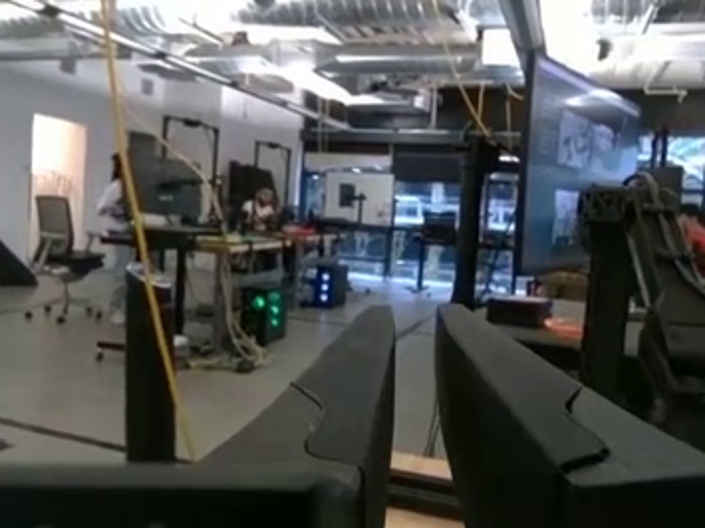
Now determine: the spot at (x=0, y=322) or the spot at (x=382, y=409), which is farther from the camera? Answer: the spot at (x=0, y=322)
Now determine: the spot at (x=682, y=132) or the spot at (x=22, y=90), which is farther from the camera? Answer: the spot at (x=22, y=90)
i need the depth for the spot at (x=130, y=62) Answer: 5.95 metres
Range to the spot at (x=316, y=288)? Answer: 5.94 metres
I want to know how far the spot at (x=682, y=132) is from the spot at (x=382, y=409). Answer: 5.99 metres
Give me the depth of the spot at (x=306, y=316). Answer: 5.96 metres
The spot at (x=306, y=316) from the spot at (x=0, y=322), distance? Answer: 2.60 metres
